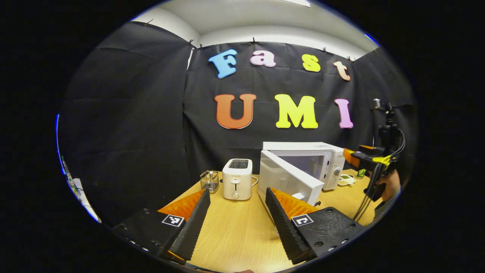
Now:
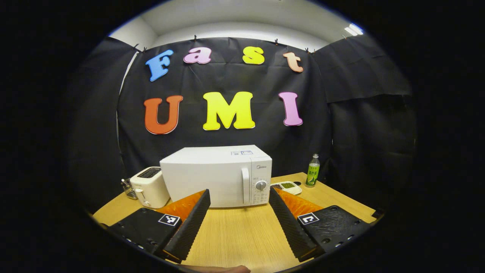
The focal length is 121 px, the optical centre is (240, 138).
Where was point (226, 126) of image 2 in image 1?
[295, 125]
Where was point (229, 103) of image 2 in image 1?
[297, 105]
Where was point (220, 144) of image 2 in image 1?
[294, 140]
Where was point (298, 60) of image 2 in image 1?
[345, 68]
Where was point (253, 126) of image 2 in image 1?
[316, 126]
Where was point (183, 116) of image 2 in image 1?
[256, 113]
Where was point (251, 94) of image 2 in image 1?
[313, 99]
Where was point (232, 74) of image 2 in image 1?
[296, 79]
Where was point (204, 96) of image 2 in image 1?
[276, 97]
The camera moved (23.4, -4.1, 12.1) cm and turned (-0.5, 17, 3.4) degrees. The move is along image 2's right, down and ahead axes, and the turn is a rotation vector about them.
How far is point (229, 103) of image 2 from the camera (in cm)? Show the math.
Match in image 1: (297, 105)
Lens distortion: too large to triangulate
Depth: about 77.6 cm
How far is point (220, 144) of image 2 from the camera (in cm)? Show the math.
Match in image 1: (294, 140)
Lens distortion: small
Corrected for the turn = (294, 140) rotated by (0.5, -17, -3.4) degrees = (255, 137)
Parallax in x = 255 - 220 = 35 px
Pixels from centre = 255 - 240 = 15 px
Depth = (focal length * move right - pixels from centre * move ahead) / parallax = (121 * 23.4 - 15 * 12.1) / 35 = (2831.4 - 181.5) / 35 = 2649.9 / 35 = 75.7 cm
